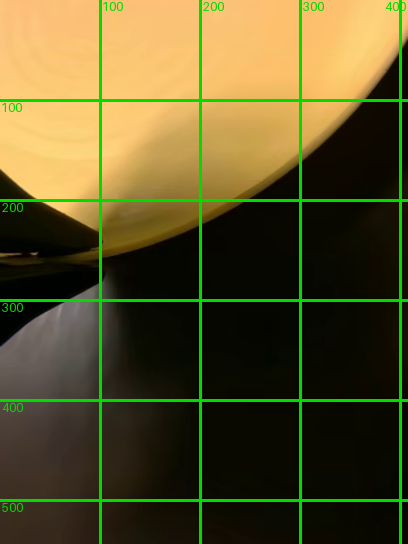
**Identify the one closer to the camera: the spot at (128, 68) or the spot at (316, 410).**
The spot at (316, 410).

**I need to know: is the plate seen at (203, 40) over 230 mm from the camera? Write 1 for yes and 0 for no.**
0

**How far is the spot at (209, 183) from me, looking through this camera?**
Around 100 mm.

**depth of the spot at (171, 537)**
Around 97 mm.

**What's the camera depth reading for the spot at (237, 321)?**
Around 98 mm.

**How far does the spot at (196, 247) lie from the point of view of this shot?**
Around 102 mm.

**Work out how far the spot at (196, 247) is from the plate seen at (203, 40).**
Around 65 mm.

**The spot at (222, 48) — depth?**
Around 107 mm.

